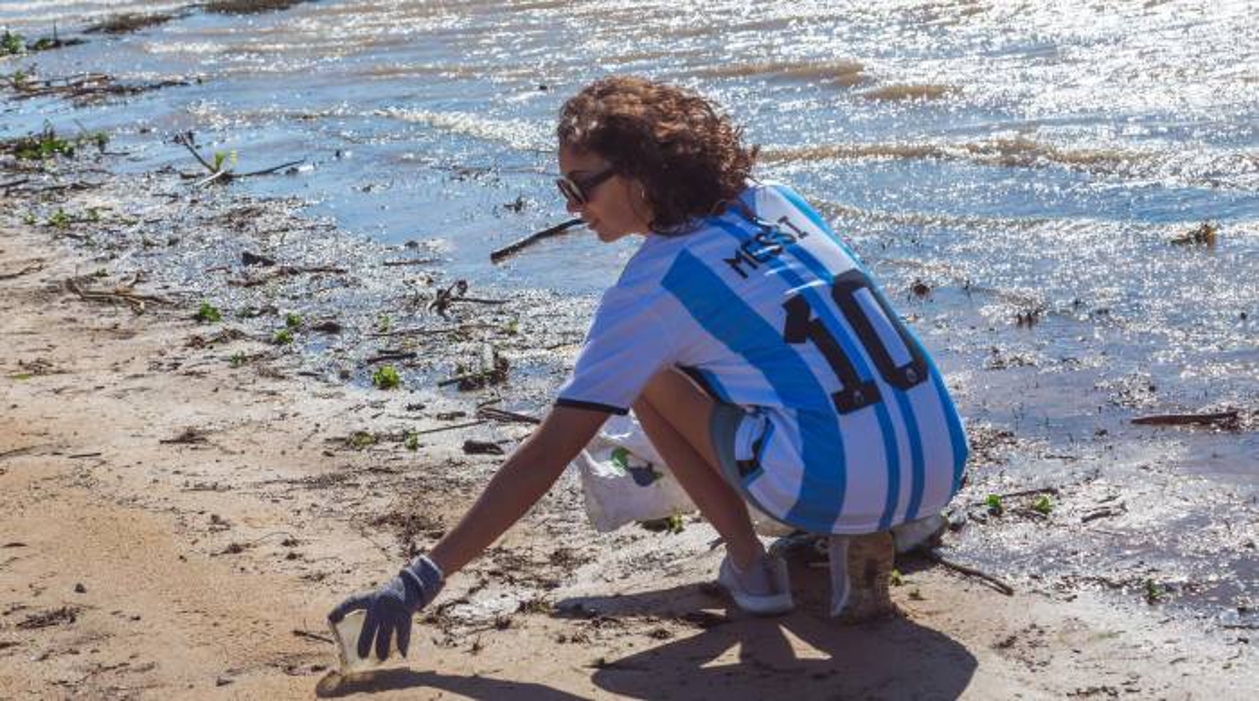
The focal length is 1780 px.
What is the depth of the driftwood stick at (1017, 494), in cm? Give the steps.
Edge pixels: (973, 504), (1058, 493)
Actual span ≈ 24.6 cm
Span in pixels = √((1058 − 973)² + (504 − 493)²) = 86 px
Distance from the camera = focal length × actual span ÷ span in pixels = 1780 × 24.6 ÷ 86 = 509.2 cm
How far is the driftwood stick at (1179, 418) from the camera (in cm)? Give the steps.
Edge pixels: (1131, 424), (1239, 415)
Actual span ≈ 34.0 cm
Span in pixels = √((1239 − 1131)² + (424 − 415)²) = 108 px
Distance from the camera = focal length × actual span ÷ span in pixels = 1780 × 34.0 ÷ 108 = 560.4 cm
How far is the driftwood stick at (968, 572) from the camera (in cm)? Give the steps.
Edge pixels: (923, 549), (1014, 594)
Actual span ≈ 26.1 cm
Span in pixels = √((1014 − 923)² + (594 − 549)²) = 102 px
Distance from the camera = focal length × actual span ÷ span in pixels = 1780 × 26.1 ÷ 102 = 455.5 cm
